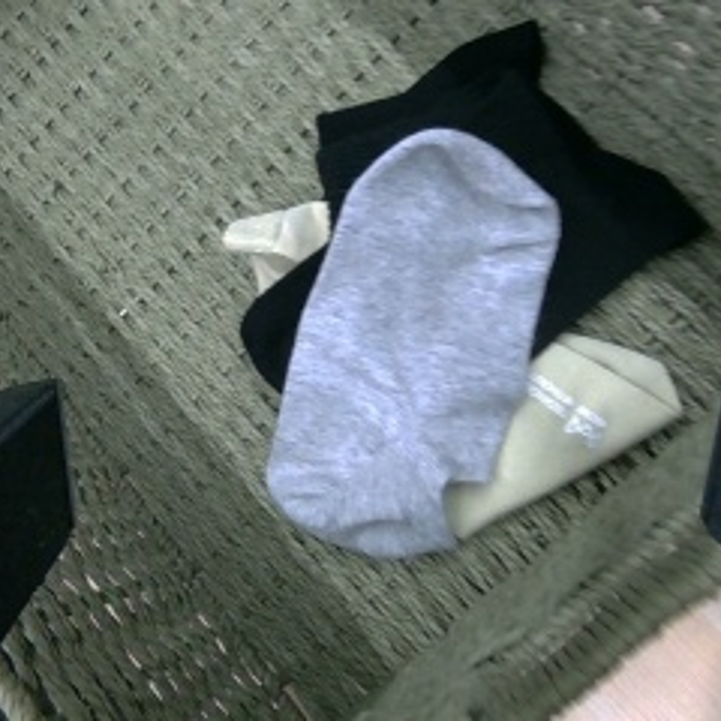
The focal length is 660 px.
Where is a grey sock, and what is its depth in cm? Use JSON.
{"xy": [407, 380], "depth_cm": 21.6}
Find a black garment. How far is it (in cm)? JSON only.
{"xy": [629, 217], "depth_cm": 22.5}
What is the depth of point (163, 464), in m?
0.273
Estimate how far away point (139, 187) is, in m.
0.291
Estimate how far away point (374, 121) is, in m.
0.250
